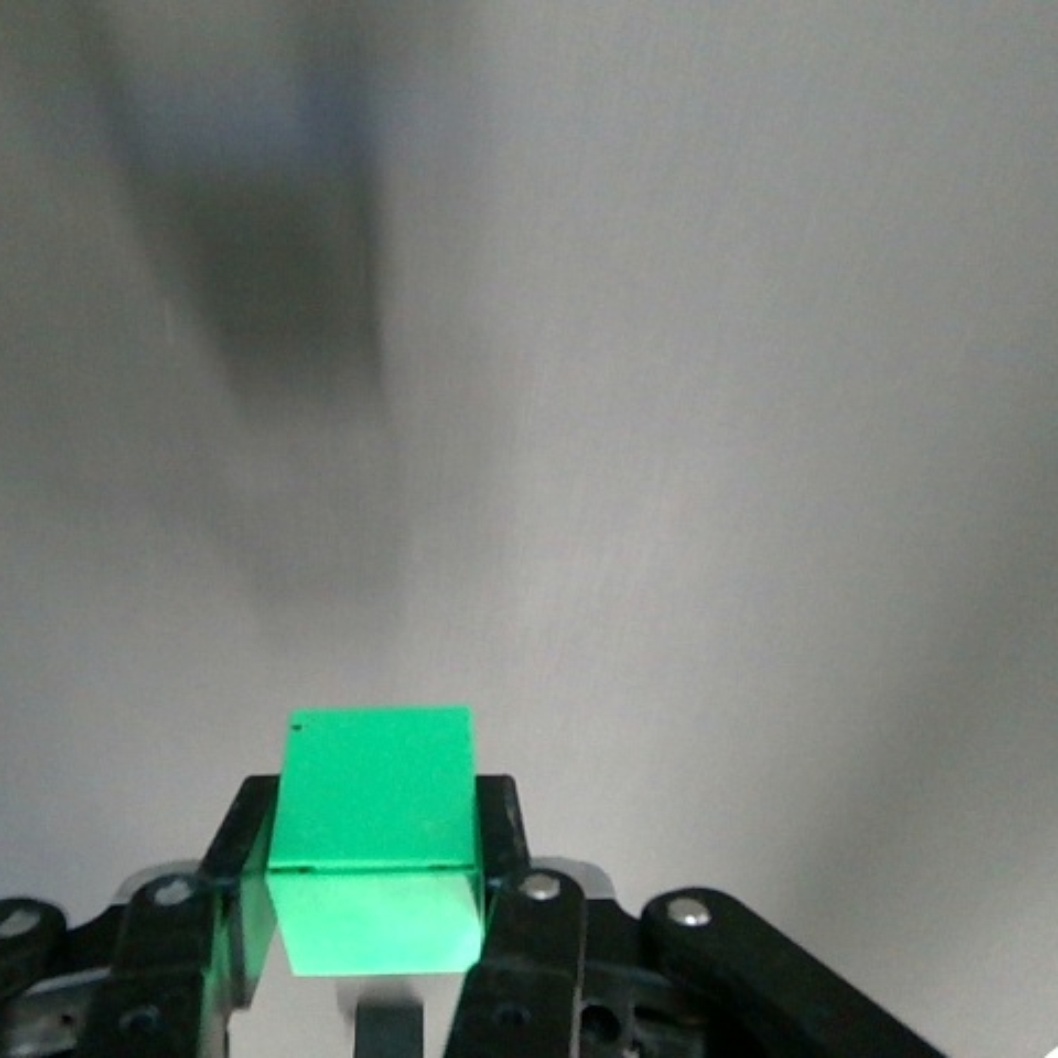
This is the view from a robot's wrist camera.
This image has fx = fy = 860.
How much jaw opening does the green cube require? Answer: 3.2 centimetres
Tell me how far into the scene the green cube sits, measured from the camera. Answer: 13.1 centimetres
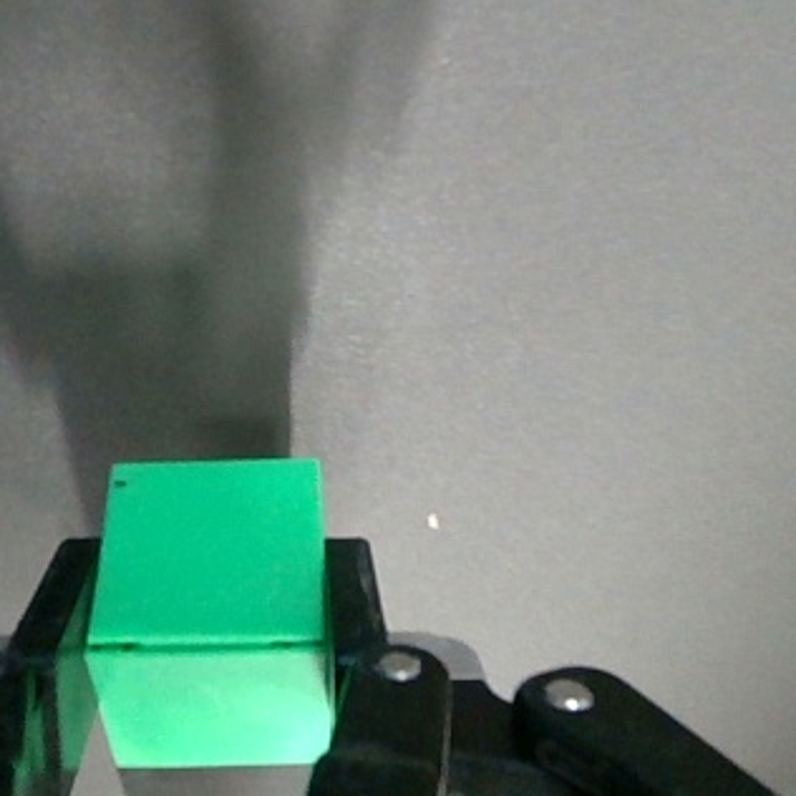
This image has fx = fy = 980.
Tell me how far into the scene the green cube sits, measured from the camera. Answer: 13.5 centimetres
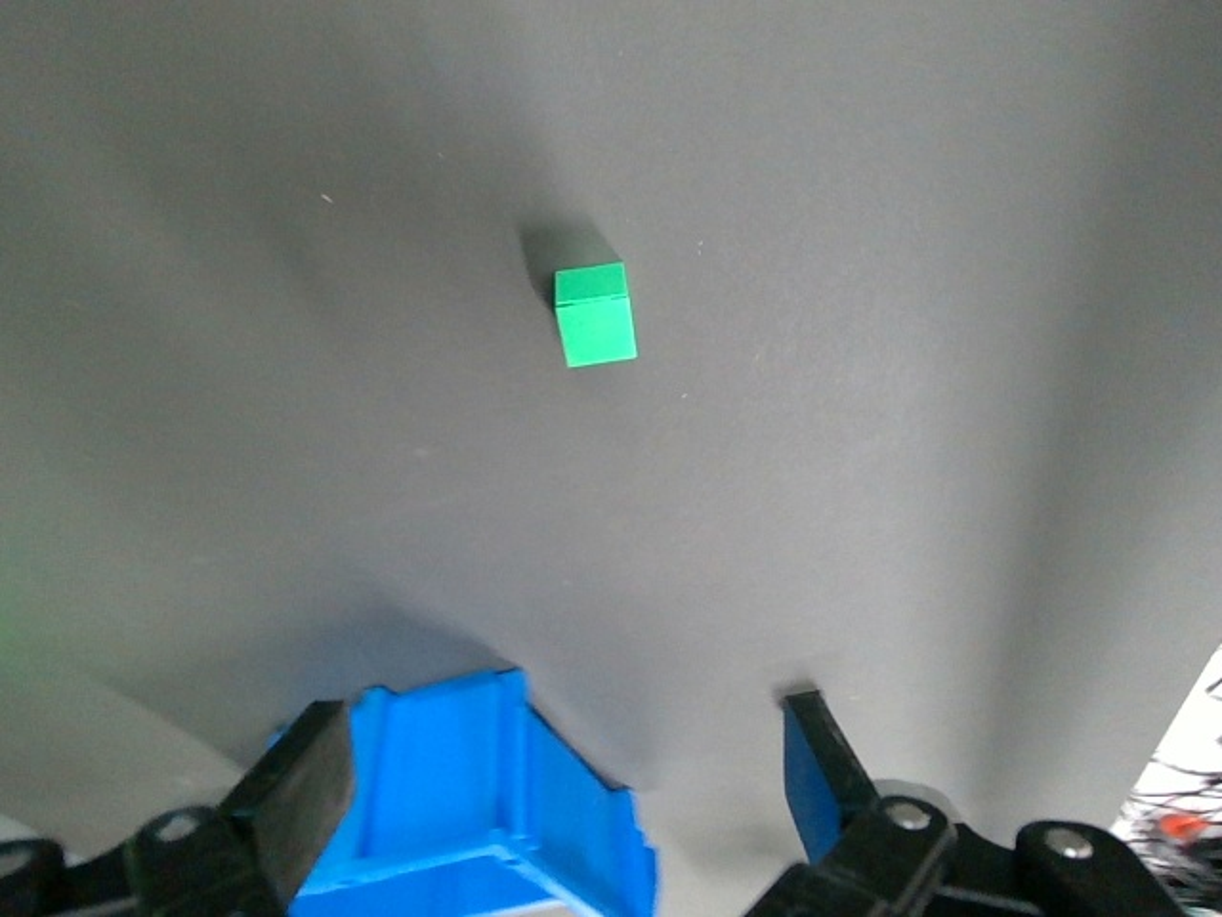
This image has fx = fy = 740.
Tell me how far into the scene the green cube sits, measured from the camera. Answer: 34.9 centimetres
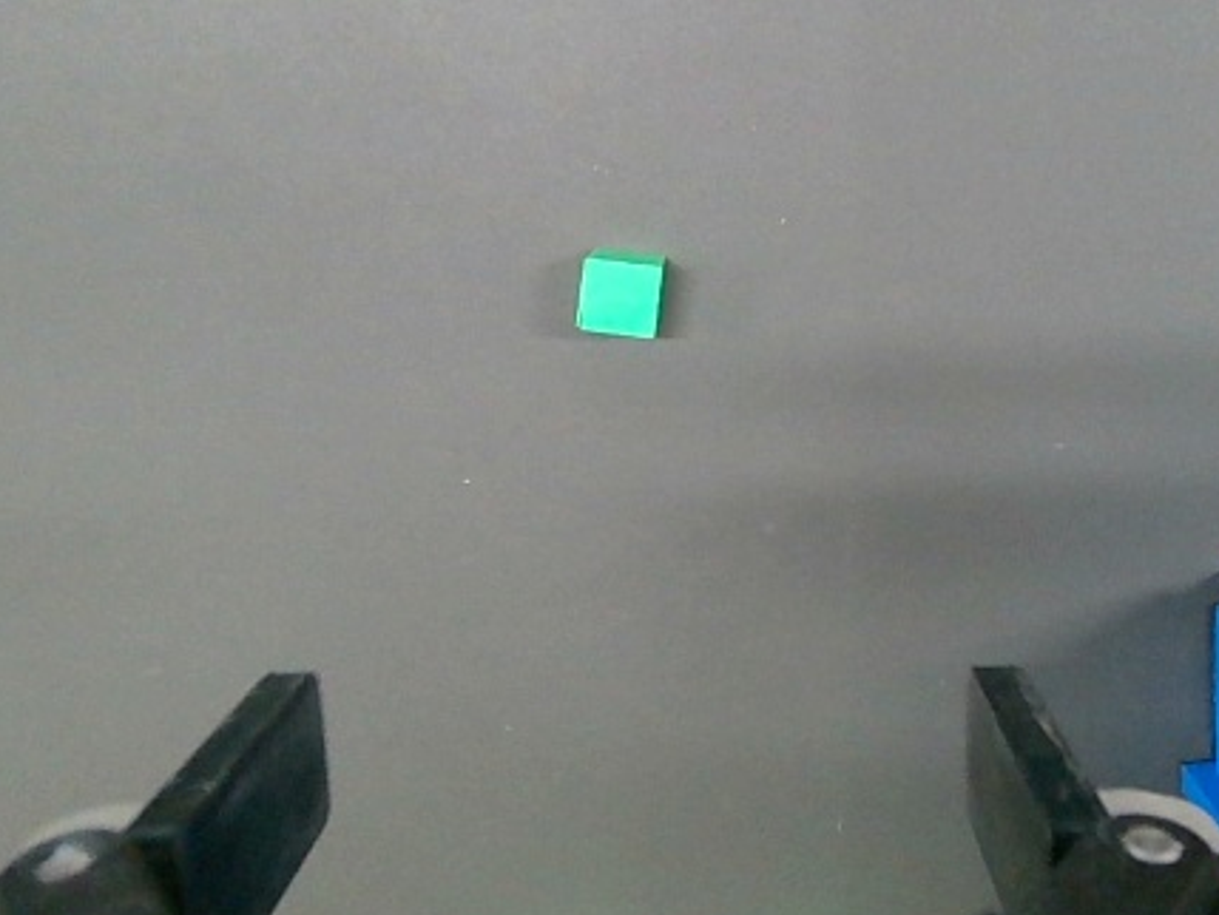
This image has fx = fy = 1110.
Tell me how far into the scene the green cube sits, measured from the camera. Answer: 52.3 centimetres
